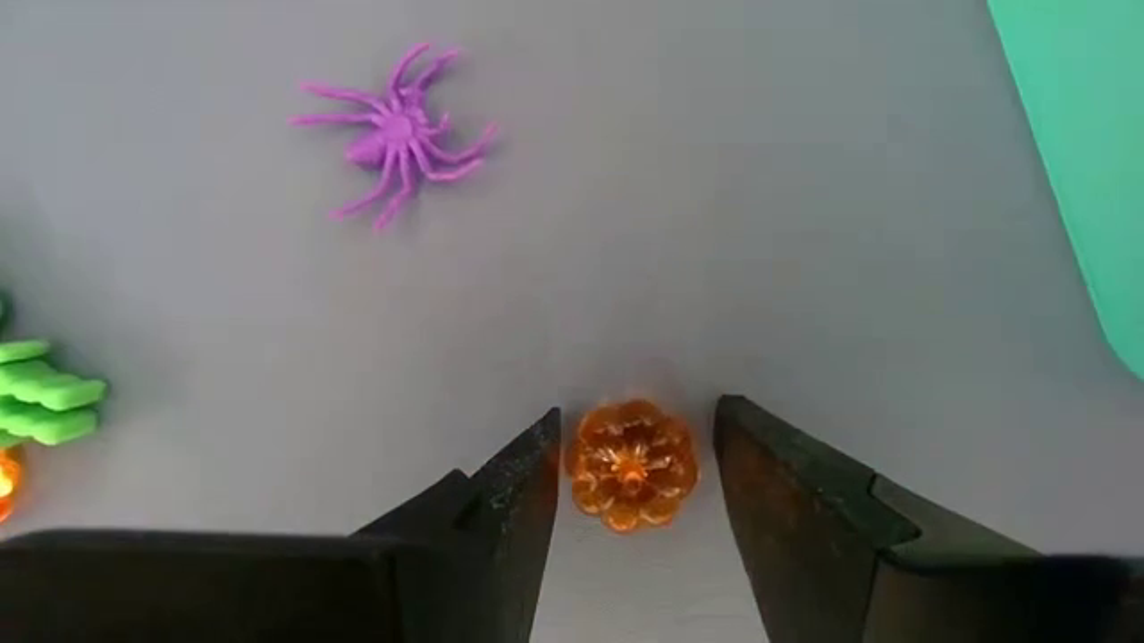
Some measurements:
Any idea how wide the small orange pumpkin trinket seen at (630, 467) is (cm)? about 2.2 cm
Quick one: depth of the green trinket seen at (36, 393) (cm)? about 9.7 cm
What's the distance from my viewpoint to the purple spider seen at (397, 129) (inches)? about 3.8 in
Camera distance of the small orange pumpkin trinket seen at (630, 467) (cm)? about 9.8 cm
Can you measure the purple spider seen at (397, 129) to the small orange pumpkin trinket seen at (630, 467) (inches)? about 2.7 in
